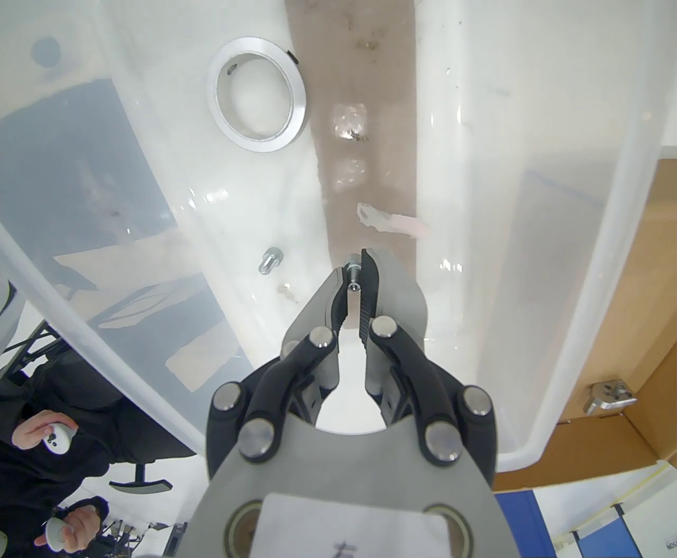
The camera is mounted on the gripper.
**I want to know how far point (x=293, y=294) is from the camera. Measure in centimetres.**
20.5

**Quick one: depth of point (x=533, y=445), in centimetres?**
13.2

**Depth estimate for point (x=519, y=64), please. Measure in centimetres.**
12.2

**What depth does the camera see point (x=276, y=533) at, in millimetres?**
42

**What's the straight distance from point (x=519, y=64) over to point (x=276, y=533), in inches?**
7.7

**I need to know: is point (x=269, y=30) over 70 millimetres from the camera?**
Yep.

